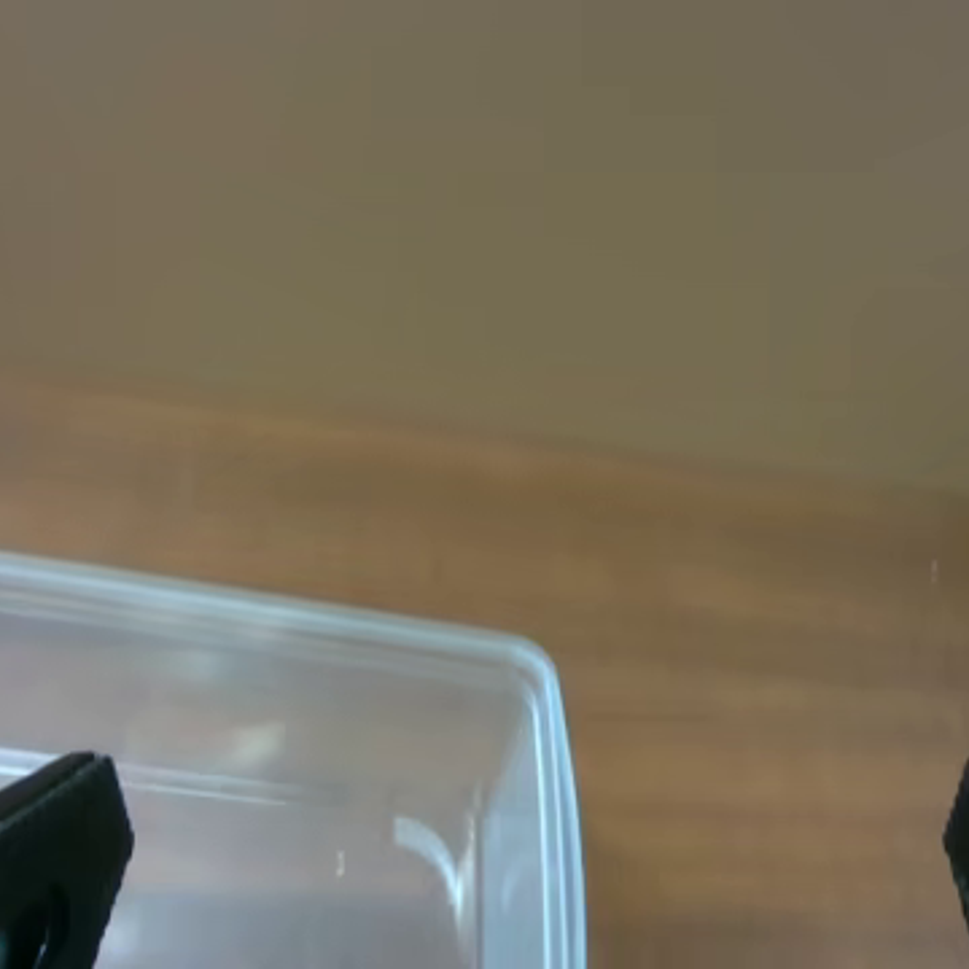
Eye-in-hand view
In the pointing direction, the distance still to close between the jaws and the container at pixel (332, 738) is 21.5 centimeters.
Relative to the end effector, the container falls on the left.
